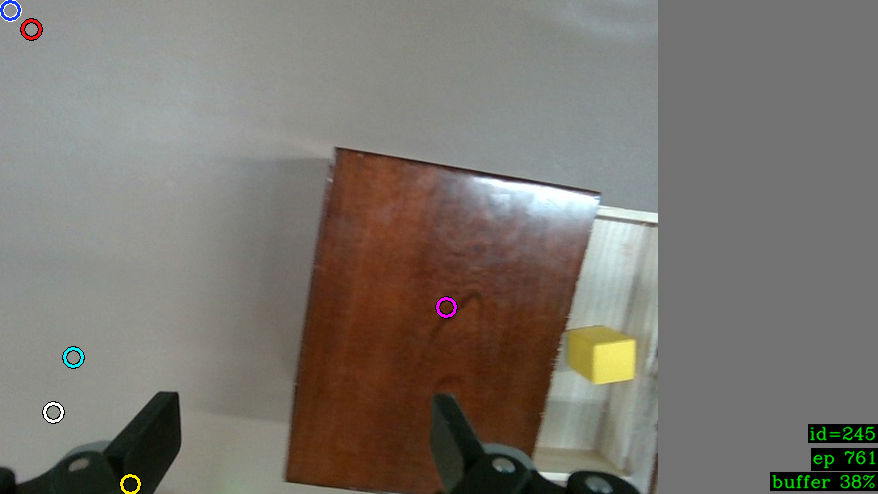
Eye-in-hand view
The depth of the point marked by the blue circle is 57 centimeters.
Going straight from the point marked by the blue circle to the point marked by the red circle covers 3 centimeters.
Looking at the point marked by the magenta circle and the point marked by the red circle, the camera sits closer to the point marked by the magenta circle.
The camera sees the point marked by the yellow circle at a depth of 11 centimeters.
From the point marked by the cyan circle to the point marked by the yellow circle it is 63 centimeters.
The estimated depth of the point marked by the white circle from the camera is 65 centimeters.
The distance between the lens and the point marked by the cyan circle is 64 centimeters.
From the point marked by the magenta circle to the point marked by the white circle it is 62 centimeters.
